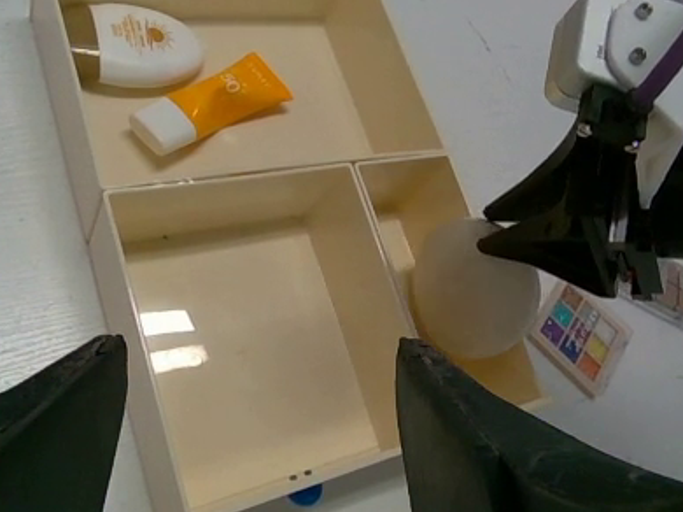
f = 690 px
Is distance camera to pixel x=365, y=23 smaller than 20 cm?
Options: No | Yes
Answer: No
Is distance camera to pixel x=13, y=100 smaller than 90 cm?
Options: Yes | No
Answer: Yes
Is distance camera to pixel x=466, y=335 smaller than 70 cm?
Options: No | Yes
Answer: Yes
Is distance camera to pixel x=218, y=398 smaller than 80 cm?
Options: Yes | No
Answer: Yes
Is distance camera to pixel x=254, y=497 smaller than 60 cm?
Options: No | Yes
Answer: Yes
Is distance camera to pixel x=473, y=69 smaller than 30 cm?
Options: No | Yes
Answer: No
